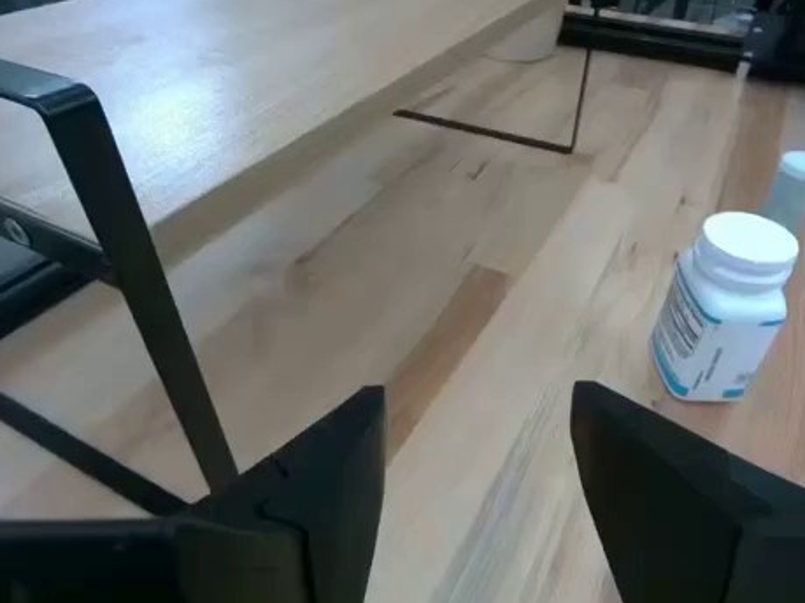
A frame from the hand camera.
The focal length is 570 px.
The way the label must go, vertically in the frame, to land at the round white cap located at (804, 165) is up.
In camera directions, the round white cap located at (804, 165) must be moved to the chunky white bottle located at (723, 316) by 10.2 centimeters to the left, 9.1 centimeters down and 9.8 centimeters back.
